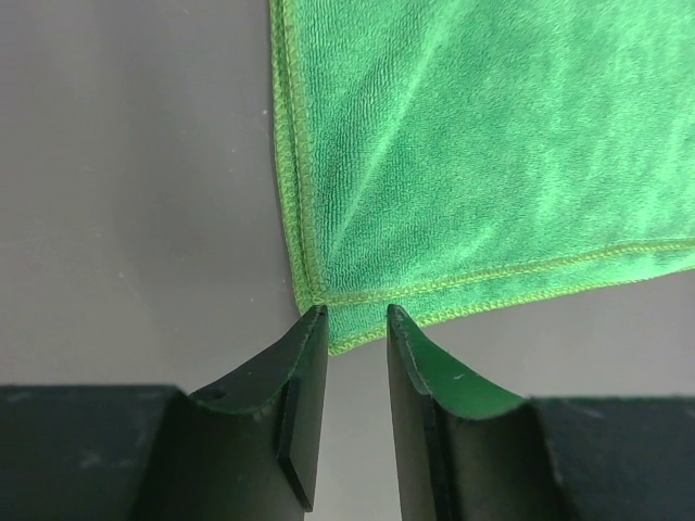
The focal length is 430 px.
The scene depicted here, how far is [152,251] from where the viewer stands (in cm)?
14.4

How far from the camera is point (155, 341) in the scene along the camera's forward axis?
15.2 cm

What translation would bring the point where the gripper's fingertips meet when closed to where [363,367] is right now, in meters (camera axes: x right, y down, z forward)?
(0.003, 0.025, 0.029)

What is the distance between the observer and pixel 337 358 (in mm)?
174

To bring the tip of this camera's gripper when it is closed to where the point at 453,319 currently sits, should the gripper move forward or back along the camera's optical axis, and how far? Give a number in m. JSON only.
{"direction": "forward", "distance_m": 0.035}

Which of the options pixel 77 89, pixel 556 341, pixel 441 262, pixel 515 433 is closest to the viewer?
pixel 515 433

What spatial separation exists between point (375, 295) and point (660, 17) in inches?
6.41

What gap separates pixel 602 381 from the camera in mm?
221

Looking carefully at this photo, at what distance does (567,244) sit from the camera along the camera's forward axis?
0.612ft

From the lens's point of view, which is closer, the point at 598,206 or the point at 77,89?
the point at 77,89

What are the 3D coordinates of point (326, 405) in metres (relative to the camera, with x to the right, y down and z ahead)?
(-0.011, 0.060, 0.177)

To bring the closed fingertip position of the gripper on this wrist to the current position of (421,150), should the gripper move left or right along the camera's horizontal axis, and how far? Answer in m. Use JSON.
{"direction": "right", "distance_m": 0.025}

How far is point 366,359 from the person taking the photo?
0.178 metres

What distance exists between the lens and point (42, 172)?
12.9cm

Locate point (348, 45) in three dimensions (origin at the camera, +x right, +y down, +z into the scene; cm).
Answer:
(-0.2, -7.1, 13.9)

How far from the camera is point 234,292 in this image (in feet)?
0.509

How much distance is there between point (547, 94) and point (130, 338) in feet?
0.597

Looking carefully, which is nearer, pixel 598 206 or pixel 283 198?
pixel 283 198

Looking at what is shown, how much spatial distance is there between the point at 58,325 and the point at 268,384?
10.4 cm

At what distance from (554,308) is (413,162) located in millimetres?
103

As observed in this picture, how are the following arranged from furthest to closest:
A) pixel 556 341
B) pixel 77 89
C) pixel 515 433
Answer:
1. pixel 556 341
2. pixel 77 89
3. pixel 515 433

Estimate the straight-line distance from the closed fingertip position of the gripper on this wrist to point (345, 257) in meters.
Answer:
0.023

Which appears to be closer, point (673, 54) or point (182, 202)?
point (182, 202)

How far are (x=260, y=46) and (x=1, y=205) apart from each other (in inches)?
3.71

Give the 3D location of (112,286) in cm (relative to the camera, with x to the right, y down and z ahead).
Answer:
(-8.2, 0.8, 14.3)

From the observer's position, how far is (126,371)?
0.496 ft

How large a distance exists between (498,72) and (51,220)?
16.3 centimetres
